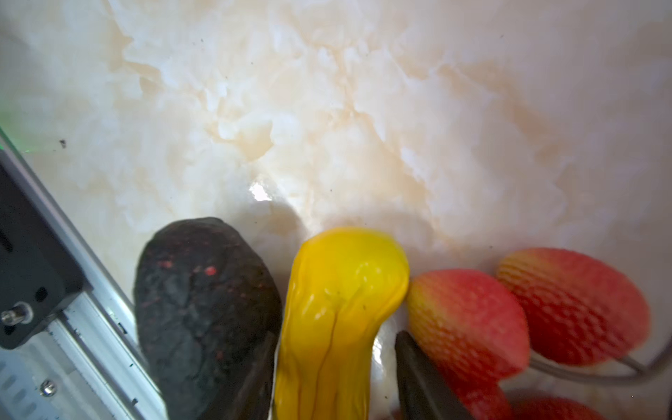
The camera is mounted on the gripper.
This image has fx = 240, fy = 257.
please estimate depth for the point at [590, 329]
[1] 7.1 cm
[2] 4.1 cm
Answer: 1
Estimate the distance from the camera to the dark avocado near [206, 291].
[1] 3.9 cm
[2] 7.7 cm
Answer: 2
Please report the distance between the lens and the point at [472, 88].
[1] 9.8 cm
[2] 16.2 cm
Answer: 1
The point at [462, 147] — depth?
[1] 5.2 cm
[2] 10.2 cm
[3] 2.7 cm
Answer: 2
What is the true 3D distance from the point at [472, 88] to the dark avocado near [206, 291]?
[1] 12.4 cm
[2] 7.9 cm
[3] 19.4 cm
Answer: 1
